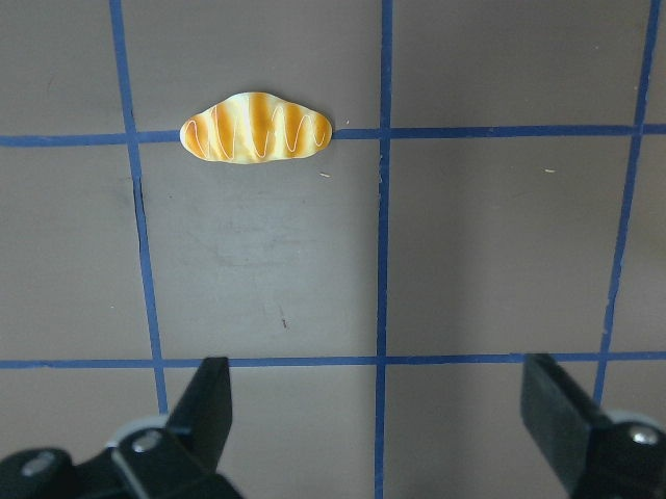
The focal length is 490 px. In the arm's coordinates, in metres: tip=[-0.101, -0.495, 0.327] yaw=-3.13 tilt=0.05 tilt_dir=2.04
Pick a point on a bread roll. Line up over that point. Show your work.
Bread roll: at (257, 131)
Where the gripper would land: (353, 204)
Gap right in the image ≈ -0.083 m
Gap up in the image ≈ 0.073 m
Image right, in the arm's axes = (cos(yaw), sin(yaw)) = (cos(-3.13), sin(-3.13)) = (-1.000, -0.012)
Image up, in the arm's axes = (-sin(yaw), cos(yaw)) = (0.012, -1.000)
Move = gap right × image right + gap up × image up = -0.083 × (-1.000, -0.012) + 0.073 × (0.012, -1.000) = (0.084, -0.072) m
New position = tip + move = (-0.101, -0.495) + (0.084, -0.072) = (-0.017, -0.567) m
Distance to move = √(0.084² + (-0.072)²) = 0.111 m
Already lined up (within 0.02 m)? 0.111 ≥ 0.02, so no
